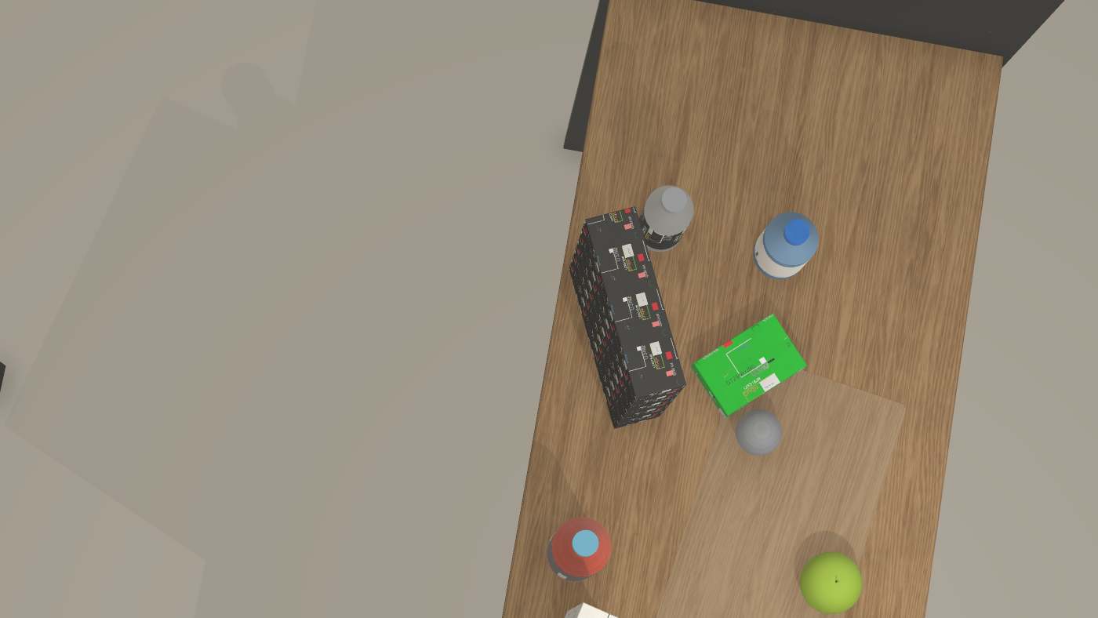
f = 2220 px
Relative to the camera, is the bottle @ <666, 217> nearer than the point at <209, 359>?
yes
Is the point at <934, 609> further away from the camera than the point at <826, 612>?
yes
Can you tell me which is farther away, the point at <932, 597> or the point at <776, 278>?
the point at <932, 597>
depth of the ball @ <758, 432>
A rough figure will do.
about 2.7m
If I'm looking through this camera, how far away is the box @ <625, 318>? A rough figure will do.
about 2.5m
